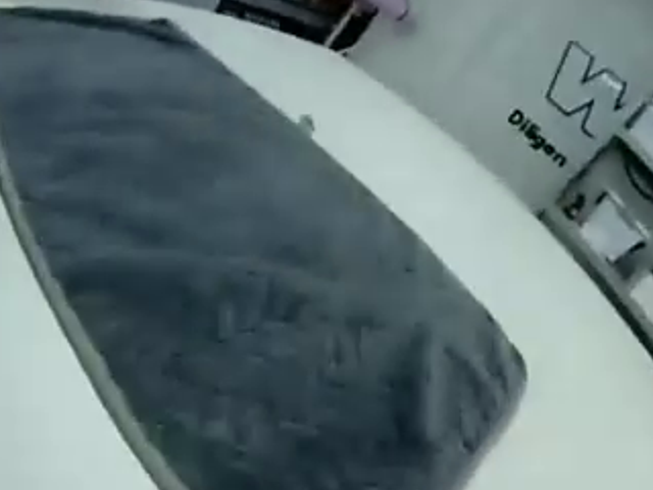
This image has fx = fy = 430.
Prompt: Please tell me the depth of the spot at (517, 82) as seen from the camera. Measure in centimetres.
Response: 194.1 cm.

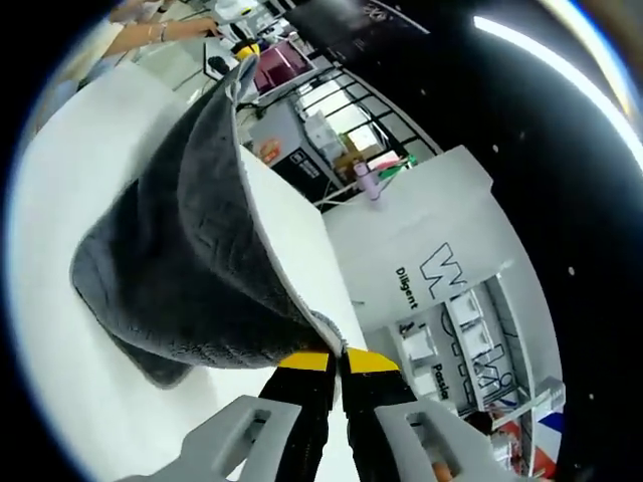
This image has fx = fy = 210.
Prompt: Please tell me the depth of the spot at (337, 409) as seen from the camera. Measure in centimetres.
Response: 44.9 cm.

